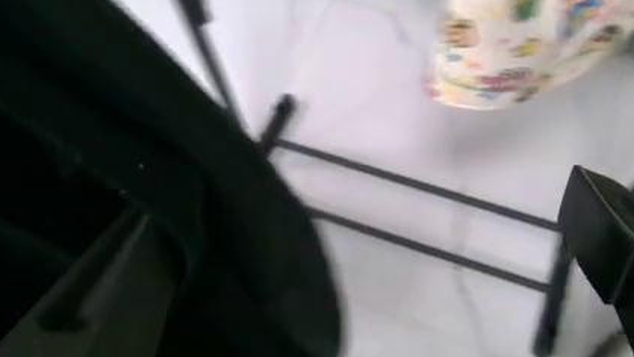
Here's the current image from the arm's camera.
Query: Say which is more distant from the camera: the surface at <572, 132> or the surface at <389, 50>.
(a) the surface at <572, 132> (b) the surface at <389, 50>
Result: (b)
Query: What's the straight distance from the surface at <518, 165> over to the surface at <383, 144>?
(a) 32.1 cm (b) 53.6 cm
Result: (a)
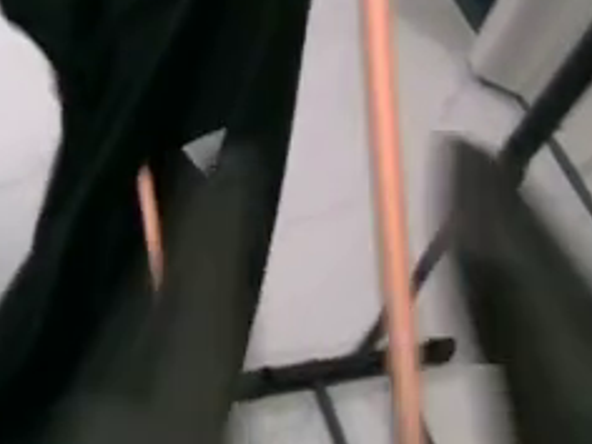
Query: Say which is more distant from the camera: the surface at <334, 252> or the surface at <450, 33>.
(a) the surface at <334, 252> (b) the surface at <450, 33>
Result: (b)
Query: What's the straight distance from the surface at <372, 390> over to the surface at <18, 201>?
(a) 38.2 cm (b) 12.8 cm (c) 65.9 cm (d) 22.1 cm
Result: (c)
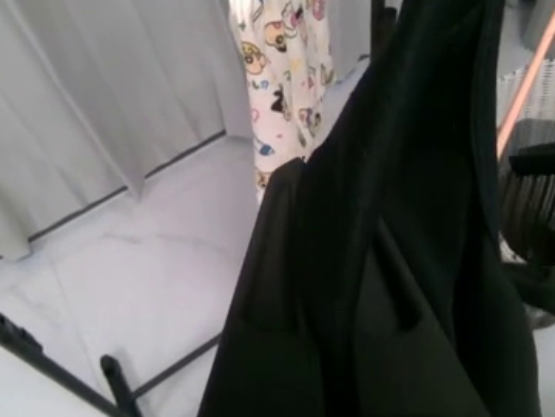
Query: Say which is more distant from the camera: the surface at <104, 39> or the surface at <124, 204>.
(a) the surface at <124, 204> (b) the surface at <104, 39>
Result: (a)
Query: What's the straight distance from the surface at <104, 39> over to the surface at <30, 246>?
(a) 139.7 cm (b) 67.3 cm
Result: (b)
